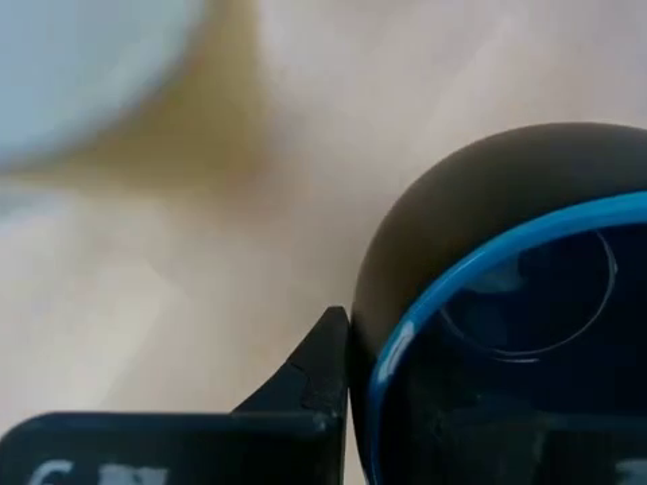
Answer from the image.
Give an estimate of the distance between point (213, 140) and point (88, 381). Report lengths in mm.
126
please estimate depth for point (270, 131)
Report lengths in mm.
205
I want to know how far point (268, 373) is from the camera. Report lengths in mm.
200
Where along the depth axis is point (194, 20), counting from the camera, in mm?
207
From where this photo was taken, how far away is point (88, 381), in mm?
198
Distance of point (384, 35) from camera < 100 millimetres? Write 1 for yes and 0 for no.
0
